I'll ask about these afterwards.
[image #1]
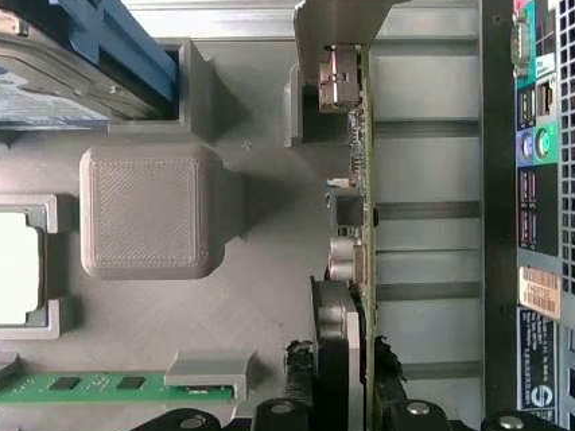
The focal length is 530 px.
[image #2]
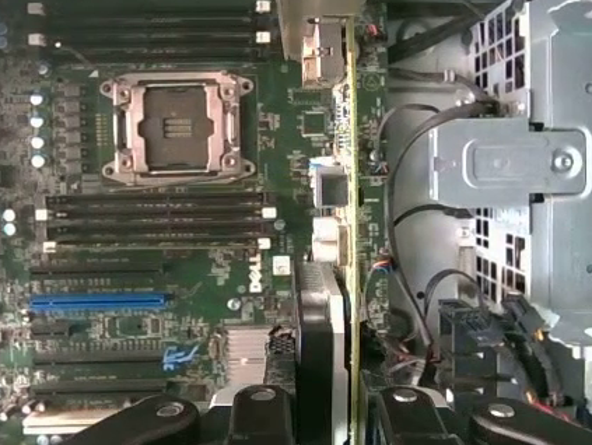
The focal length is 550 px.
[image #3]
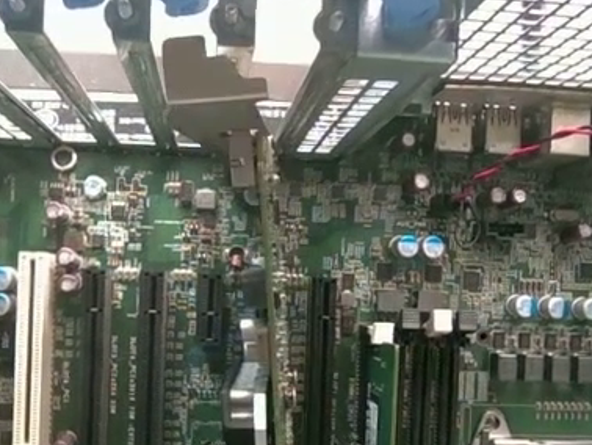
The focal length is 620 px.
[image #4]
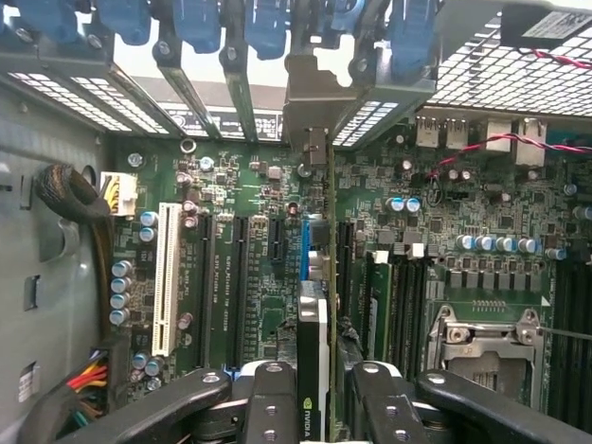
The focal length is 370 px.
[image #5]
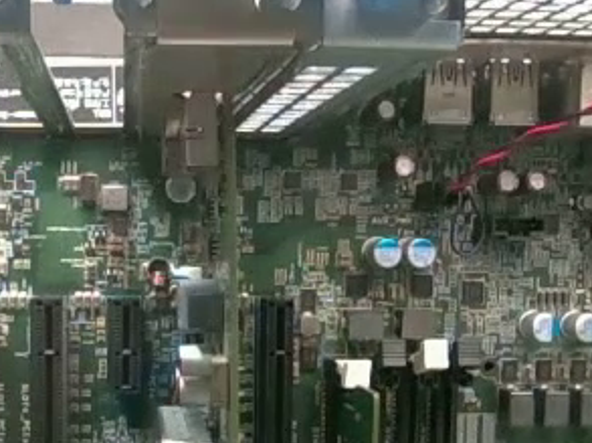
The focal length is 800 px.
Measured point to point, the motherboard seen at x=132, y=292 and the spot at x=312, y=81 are 96 millimeters apart.
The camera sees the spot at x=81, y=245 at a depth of 212 millimeters.
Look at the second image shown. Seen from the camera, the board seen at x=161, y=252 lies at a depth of 376 millimeters.
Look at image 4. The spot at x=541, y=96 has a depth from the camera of 173 millimeters.
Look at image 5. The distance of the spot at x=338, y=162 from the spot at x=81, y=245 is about 75 millimeters.
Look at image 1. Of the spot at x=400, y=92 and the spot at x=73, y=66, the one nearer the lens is the spot at x=73, y=66.
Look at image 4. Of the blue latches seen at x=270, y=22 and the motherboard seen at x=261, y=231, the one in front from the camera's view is the blue latches.
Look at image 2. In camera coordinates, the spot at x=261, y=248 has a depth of 373 millimeters.
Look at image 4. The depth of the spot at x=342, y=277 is 220 millimeters.
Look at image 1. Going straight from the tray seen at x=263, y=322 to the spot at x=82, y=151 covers 116 millimeters.
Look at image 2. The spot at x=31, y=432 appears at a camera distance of 375 millimeters.
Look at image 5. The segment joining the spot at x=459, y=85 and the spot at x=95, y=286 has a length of 110 millimeters.
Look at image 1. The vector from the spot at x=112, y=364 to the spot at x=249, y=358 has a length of 66 millimeters.
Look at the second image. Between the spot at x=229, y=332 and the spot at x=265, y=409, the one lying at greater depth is the spot at x=229, y=332.
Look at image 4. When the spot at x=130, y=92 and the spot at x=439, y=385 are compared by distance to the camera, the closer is the spot at x=439, y=385.
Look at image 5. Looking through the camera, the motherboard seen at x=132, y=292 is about 214 millimeters away.
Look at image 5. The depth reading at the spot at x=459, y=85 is 219 millimeters.
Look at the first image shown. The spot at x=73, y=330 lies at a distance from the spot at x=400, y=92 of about 193 millimeters.
